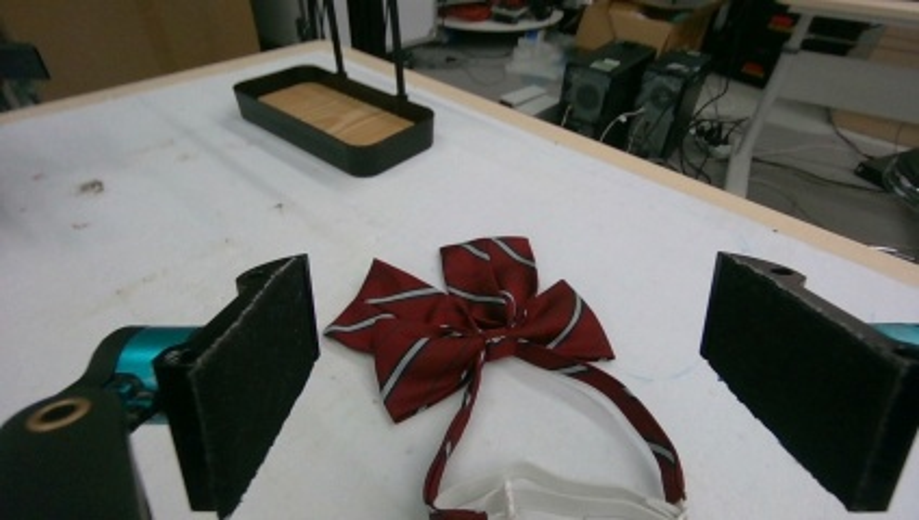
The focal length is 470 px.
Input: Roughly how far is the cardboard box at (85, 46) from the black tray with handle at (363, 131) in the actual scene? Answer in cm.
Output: 166.4 centimetres
